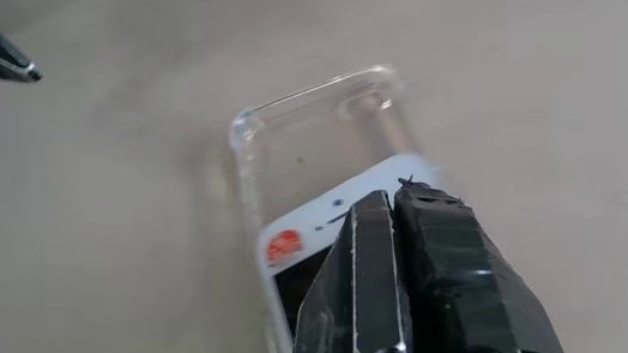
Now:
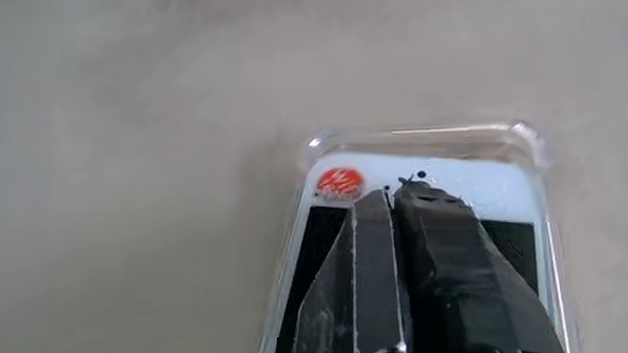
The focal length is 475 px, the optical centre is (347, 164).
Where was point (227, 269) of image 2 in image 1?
[198, 234]
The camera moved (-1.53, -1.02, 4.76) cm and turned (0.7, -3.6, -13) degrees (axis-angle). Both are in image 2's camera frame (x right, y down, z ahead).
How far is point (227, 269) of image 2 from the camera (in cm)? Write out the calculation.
Match in image 1: (198, 234)
Lens distortion: small
With the camera's turn undone = (198, 234) rotated by (-0.7, 3.6, 13) degrees = (217, 207)
Parallax in y = 207 - 269 = -62 px
Pixels from centre = 207 - 164 = 43 px
Depth = (focal length * move down - pixels from centre * move ahead) / parallax = (475 * (-1.02) - 43 * 4.76) / (-62) = (-484.5 - 204.68) / (-62) = -689.18 / (-62) = 11.1 cm
